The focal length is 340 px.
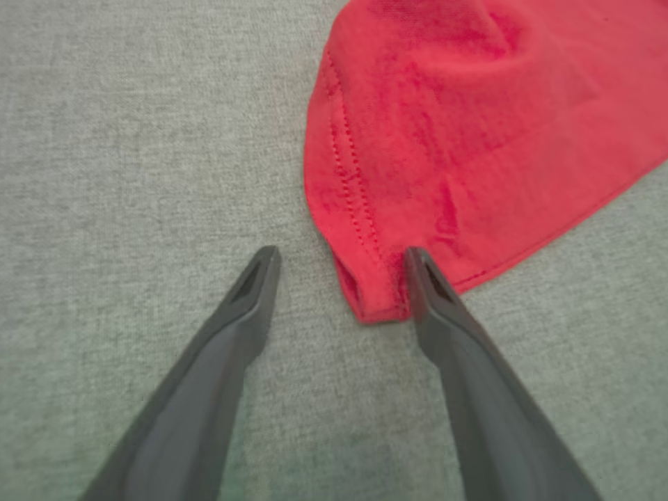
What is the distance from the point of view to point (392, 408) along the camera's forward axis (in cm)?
9.0

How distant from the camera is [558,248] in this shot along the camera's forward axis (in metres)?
0.12

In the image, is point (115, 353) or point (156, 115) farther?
point (156, 115)

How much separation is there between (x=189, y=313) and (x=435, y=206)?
0.256 feet

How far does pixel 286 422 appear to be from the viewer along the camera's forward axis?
3.34 inches

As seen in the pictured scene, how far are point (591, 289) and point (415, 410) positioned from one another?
74 millimetres

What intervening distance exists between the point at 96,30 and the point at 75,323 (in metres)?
0.11

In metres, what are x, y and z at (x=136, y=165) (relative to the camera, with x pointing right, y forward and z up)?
(-0.058, 0.099, 0.025)

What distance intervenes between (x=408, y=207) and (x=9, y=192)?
11.4 cm

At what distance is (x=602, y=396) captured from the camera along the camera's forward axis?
0.10 m

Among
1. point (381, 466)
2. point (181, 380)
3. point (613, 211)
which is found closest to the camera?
point (181, 380)

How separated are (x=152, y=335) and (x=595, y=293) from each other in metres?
0.14

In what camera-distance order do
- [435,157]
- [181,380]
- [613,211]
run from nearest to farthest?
[181,380]
[435,157]
[613,211]

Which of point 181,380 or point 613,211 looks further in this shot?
point 613,211

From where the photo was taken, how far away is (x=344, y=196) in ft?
0.34

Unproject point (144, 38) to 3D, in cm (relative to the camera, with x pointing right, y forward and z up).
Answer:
(-6.9, 11.9, 7.7)

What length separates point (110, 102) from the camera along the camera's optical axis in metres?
0.10

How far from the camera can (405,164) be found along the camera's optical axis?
0.343 ft

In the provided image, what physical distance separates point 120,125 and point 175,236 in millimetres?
43

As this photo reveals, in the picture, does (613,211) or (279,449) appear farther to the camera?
(613,211)

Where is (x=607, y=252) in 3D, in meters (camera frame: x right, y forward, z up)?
(0.098, 0.119, -0.001)

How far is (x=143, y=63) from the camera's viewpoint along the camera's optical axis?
114 mm

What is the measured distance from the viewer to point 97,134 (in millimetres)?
100
